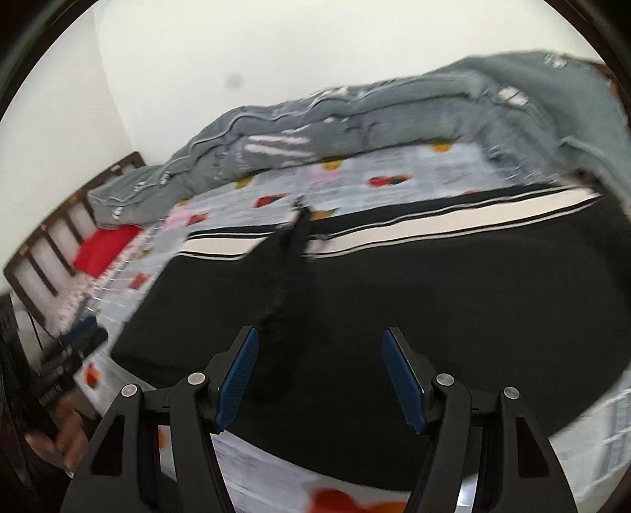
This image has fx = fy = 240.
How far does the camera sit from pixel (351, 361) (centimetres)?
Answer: 16.3cm, roughly.
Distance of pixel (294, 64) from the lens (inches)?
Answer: About 23.6in from the camera.
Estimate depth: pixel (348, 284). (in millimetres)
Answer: Depth: 216mm.
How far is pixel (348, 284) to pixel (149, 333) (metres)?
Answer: I'd say 0.241m.
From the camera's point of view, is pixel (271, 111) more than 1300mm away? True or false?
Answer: false
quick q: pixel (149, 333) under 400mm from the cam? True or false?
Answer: true
